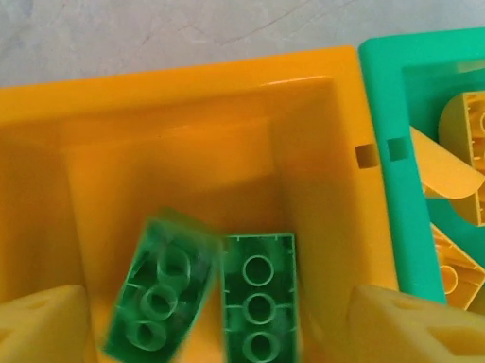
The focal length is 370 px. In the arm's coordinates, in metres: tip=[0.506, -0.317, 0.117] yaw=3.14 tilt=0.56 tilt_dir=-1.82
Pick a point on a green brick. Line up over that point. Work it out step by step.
Green brick: at (257, 263)
Where the gripper would land: (198, 269)
Offset right in the image ≈ 0.027 m
Offset up in the image ≈ -0.001 m
Image right, in the arm's axes = (cos(yaw), sin(yaw)) = (cos(3.14), sin(3.14)) = (-1.000, 0.002)
Image up, in the arm's axes = (-sin(yaw), cos(yaw)) = (-0.002, -1.000)
Move = offset right × image right + offset up × image up = 0.027 × (-1.000, 0.002) + (-0.001) × (-0.002, -1.000) = (-0.027, 0.001) m
New position = tip + move = (0.506, -0.317) + (-0.027, 0.001) = (0.479, -0.316) m
Length of the move = √((-0.027)² + 0.001²) = 0.027 m
Lined up to begin with (within 0.02 m)? 0.027 ≥ 0.02, so no
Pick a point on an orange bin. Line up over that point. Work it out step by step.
Orange bin: at (260, 145)
Where the gripper would land: (198, 269)
Offset right in the image ≈ 0.034 m
Offset up in the image ≈ 0.053 m
Image right, in the arm's axes = (cos(yaw), sin(yaw)) = (cos(3.14), sin(3.14)) = (-1.000, 0.002)
Image up, in the arm's axes = (-sin(yaw), cos(yaw)) = (-0.002, -1.000)
Move = offset right × image right + offset up × image up = 0.034 × (-1.000, 0.002) + 0.053 × (-0.002, -1.000) = (-0.034, -0.053) m
New position = tip + move = (0.506, -0.317) + (-0.034, -0.053) = (0.472, -0.370) m
Length of the move = √((-0.034)² + (-0.053)²) = 0.063 m
Lined up to begin with (within 0.02 m)? 0.063 ≥ 0.02, so no
